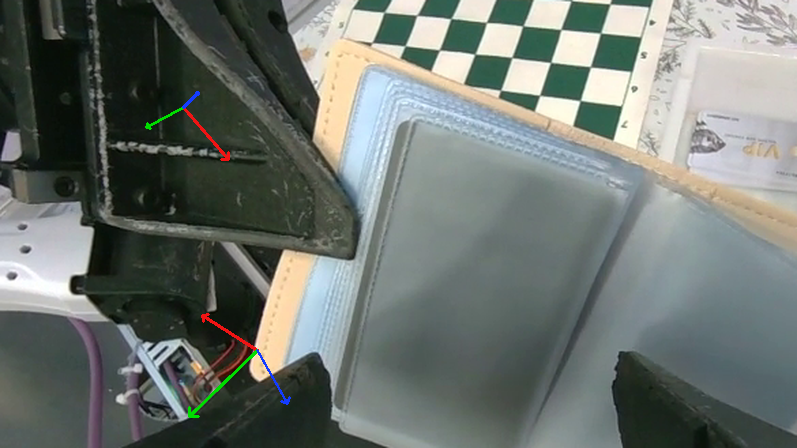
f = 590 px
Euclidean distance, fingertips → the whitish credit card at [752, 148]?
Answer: about 40.1 cm
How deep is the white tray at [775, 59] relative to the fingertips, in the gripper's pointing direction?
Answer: about 30.9 cm
